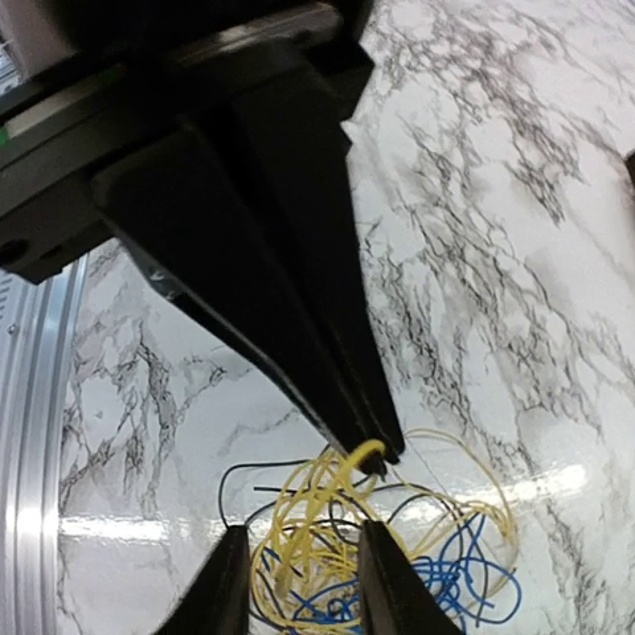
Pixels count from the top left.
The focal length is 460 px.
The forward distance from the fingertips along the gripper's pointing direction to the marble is 17.6 centimetres.
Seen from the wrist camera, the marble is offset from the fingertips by 14.0 centimetres right.
